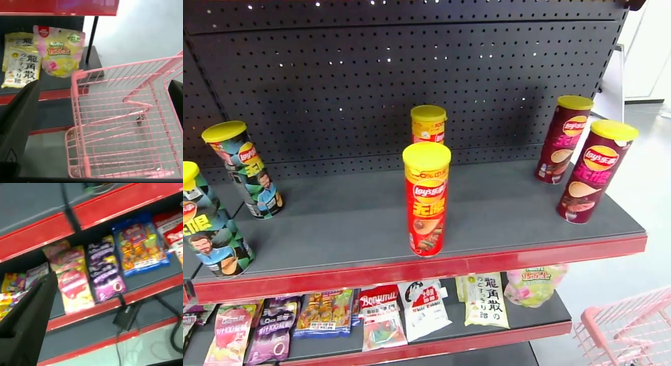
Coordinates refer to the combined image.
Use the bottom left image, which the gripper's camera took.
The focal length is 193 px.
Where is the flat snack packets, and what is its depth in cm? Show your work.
Position in the image: (107, 273)
Endpoints: (88, 273), (119, 265)
Apparent size = √((119 − 88)² + (273 − 265)²) = 32 px
Actual size ≈ 12.3 cm
Depth = focal length × actual size / apparent size = 193 × 12.3 / 32 = 74.2 cm
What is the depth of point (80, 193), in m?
0.32
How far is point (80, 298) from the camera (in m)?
0.70
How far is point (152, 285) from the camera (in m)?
0.68
